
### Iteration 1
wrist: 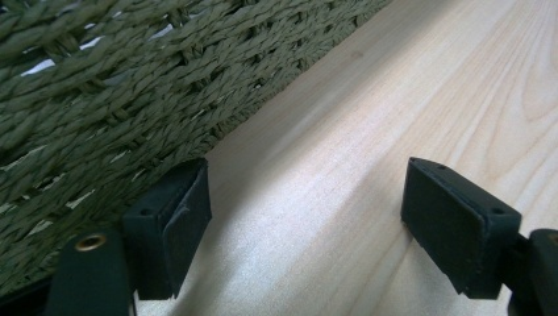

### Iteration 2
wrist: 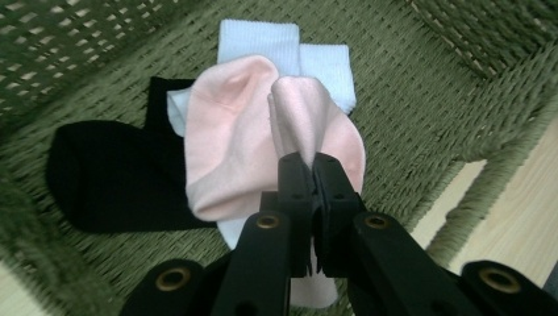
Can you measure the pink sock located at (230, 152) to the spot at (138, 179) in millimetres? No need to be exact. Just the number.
75
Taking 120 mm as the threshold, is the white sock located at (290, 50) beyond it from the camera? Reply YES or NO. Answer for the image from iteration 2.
YES
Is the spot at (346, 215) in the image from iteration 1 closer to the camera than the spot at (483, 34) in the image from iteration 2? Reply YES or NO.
YES
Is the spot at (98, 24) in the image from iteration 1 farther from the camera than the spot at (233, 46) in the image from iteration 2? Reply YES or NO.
NO
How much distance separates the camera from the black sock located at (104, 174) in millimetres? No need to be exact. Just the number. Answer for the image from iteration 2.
200
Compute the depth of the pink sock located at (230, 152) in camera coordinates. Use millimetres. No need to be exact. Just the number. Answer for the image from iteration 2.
179
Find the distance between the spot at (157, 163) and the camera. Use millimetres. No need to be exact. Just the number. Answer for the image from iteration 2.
199
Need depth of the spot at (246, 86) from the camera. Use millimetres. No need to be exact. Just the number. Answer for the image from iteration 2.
200
